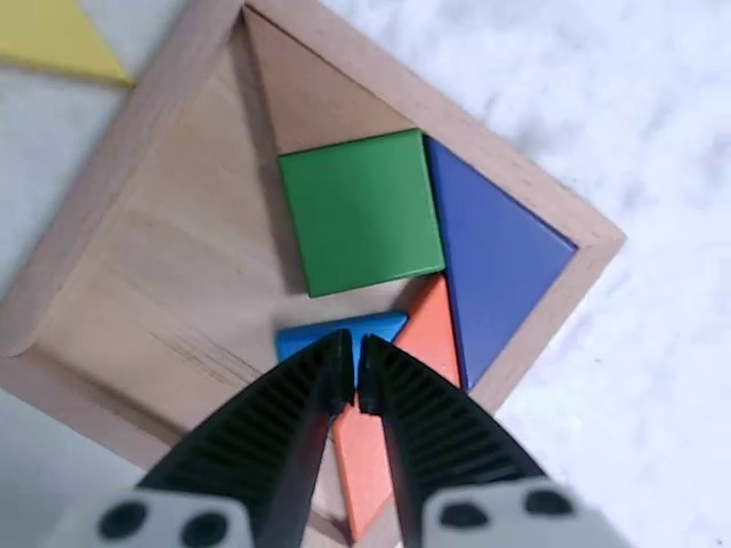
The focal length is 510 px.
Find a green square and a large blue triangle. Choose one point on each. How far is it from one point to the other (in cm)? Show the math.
Green square: at (361, 210), depth ~ 12.4 cm
Large blue triangle: at (498, 256), depth ~ 12.9 cm
Offset in the image plane ~ 3.6 cm
Depth offset = 12.9 - 12.4 = 0.5 cm
Straight-line distance = sqrt(offset in the image plane**2 + depth offset**2) = sqrt(3.6**2 + 0.5**2) = 3.6 cm
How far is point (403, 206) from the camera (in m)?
0.12
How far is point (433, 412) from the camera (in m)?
0.10
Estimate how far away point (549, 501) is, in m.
0.07
